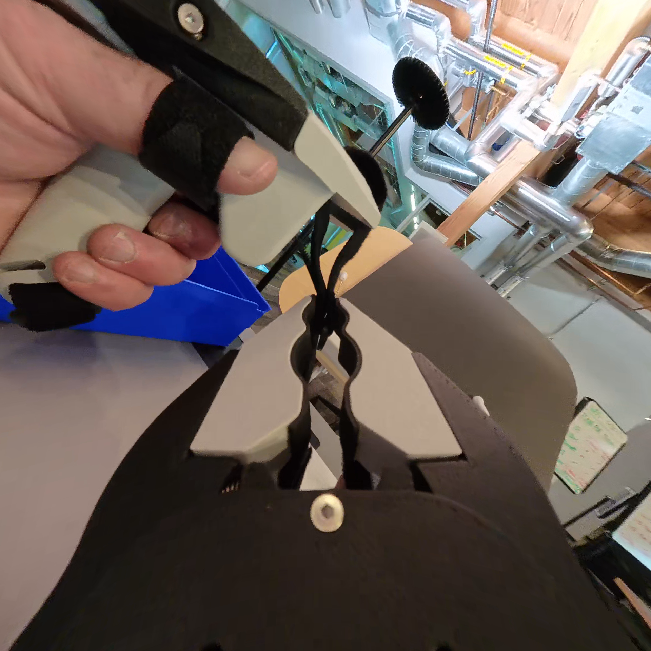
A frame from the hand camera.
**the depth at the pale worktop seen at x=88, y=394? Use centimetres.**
Around 24.1 cm.

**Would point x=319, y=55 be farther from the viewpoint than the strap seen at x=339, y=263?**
Yep.

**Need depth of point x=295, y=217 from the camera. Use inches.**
Around 4.3 in.

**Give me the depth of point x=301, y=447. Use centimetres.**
Around 7.6 cm.

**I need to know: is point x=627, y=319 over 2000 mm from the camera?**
Yep.

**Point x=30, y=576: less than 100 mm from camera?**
Nope.

